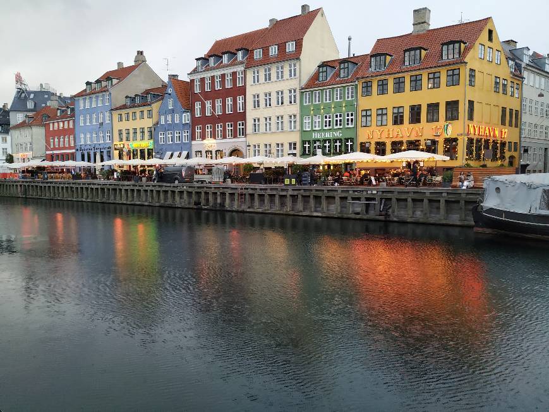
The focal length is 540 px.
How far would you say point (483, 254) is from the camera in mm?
21886

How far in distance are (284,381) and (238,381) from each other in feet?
2.54

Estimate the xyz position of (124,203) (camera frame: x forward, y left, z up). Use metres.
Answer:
(52.51, 14.60, 0.22)

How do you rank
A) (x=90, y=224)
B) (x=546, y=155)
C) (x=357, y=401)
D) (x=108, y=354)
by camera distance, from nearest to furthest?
(x=357, y=401) → (x=108, y=354) → (x=90, y=224) → (x=546, y=155)

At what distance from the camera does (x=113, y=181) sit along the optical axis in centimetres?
5676

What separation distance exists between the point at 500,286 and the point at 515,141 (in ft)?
145

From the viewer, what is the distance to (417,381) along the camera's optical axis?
352 inches

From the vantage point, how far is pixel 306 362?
9.78 meters

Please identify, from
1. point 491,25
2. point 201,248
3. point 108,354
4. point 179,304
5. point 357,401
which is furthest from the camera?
point 491,25

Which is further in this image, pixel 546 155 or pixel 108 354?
pixel 546 155

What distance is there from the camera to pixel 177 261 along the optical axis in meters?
20.5

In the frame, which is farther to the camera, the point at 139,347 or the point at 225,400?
the point at 139,347

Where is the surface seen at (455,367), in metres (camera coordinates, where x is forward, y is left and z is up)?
(9.53, -3.21, -2.86)

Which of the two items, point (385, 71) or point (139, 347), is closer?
point (139, 347)

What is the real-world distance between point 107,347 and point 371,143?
152ft

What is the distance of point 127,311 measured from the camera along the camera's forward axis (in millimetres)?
13330

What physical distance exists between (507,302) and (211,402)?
909cm

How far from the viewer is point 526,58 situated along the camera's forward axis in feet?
194

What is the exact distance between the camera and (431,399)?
327 inches

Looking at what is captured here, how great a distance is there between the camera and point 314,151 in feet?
194

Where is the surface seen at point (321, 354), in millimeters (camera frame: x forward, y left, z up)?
(10148, -881, -2793)

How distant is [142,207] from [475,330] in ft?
133

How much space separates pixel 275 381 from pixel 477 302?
726 cm
